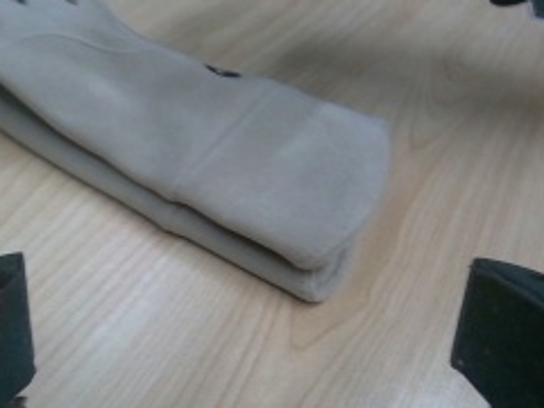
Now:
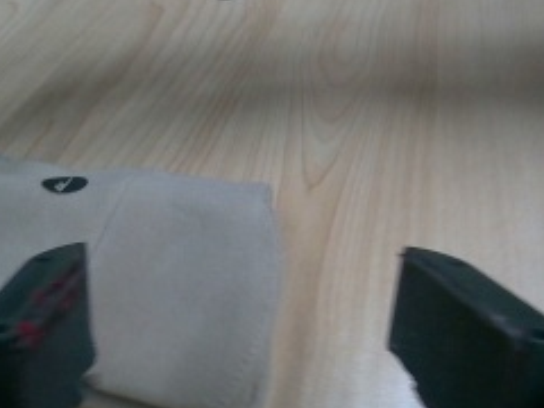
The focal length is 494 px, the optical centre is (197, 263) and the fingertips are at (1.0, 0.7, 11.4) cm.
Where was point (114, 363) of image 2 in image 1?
[235, 205]
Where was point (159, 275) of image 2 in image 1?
[284, 155]
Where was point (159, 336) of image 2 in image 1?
[272, 200]
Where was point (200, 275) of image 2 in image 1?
[316, 166]
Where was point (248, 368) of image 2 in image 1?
[345, 232]
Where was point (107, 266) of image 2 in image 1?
[244, 137]
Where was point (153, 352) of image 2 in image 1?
[267, 205]
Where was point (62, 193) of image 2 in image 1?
[221, 75]
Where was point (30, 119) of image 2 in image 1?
[182, 38]
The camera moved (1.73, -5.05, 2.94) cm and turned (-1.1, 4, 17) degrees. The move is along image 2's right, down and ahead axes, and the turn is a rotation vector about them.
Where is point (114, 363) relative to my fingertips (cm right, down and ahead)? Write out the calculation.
Match in image 1: (235, 205)
Lens distortion: small
Without the rotation = (235, 205) rotated by (1.1, -4, -17) degrees = (181, 192)
Disparity in y = 192 - 363 = -171 px
Pixels from centre = 192 - 263 = -71 px
Depth = (focal length * move down - pixels from centre * move ahead) / disparity = (494 * (-5.05) - (-71) * 2.94) / (-171) = (-2494.7 - (-208.74)) / (-171) = -2285.96 / (-171) = 13.4 cm
Right of the camera = (x - centre x) * depth / focal length = (114 - 197) * 13.4 / 494 = -2.3 cm
Down from the camera = (y - centre y) * depth / focal length = (363 - 263) * 13.4 / 494 = 2.7 cm
Offset = (right, down, depth) - fingertips = (-2.3, 2.7, 13.4) - (1.0, 0.7, 11.4) = (-3.3, 2.0, 2.0) cm
Is that point where the fingertips would close? no
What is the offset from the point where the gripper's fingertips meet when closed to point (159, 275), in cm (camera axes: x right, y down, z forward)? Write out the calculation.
Match in image 1: (284, 155)
Lens distortion: small
Without the rotation = (284, 155) rotated by (1.1, -4, -17) degrees = (213, 130)
Disparity in y = 130 - 275 = -145 px
Pixels from centre = 130 - 263 = -133 px
Depth = (focal length * move down - pixels from centre * move ahead) / disparity = (494 * (-5.05) - (-133) * 2.94) / (-145) = (-2494.7 - (-391.02)) / (-145) = -2103.68 / (-145) = 14.5 cm
Right of the camera = (x - centre x) * depth / focal length = (159 - 197) * 14.5 / 494 = -1.1 cm
Down from the camera = (y - centre y) * depth / focal length = (275 - 263) * 14.5 / 494 = 0.4 cm
Offset = (right, down, depth) - fingertips = (-1.1, 0.4, 14.5) - (1.0, 0.7, 11.4) = (-2.1, -0.3, 3.1) cm
Is that point where the fingertips would close? no
